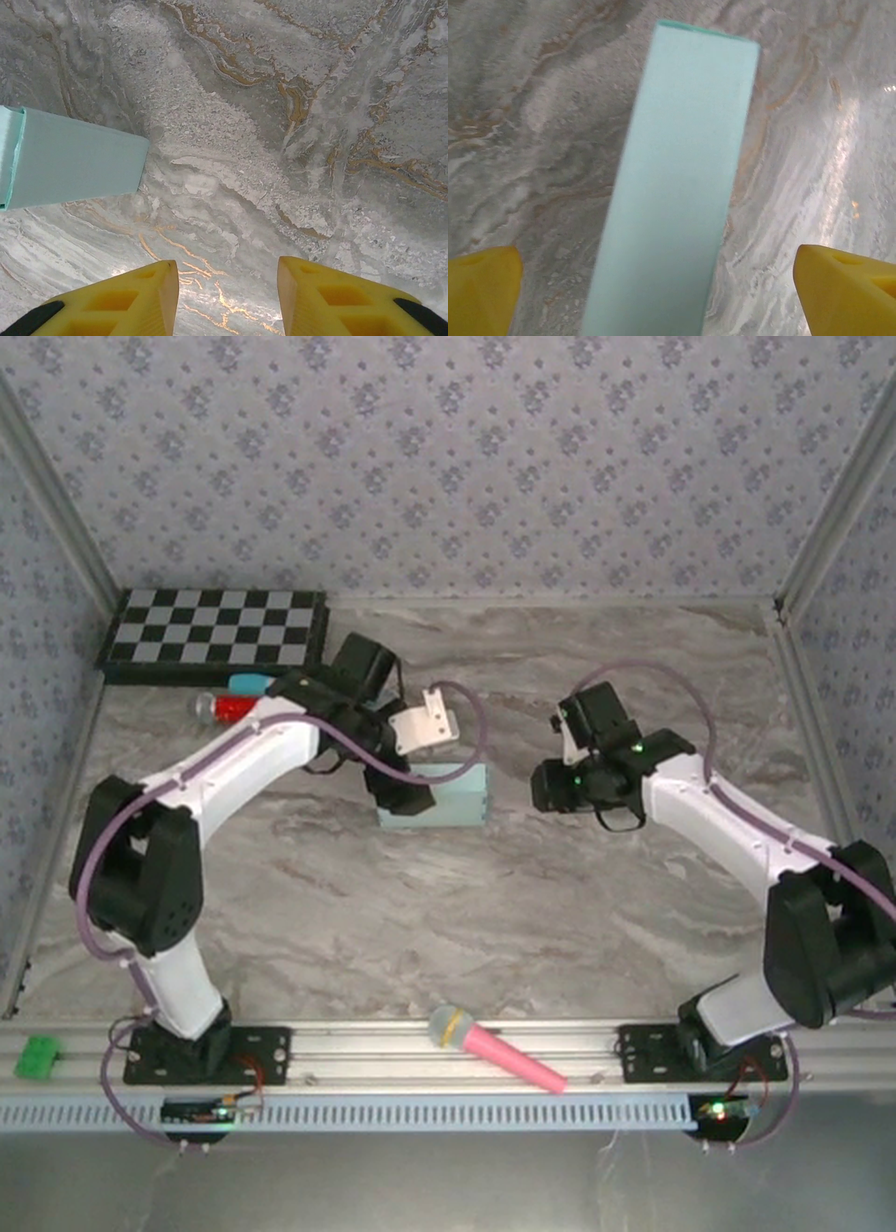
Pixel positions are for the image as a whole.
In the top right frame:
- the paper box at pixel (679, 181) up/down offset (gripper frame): up 0.6 in
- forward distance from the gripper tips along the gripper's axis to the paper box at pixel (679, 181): 0.9 in
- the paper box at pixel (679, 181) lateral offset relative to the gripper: right 0.3 in
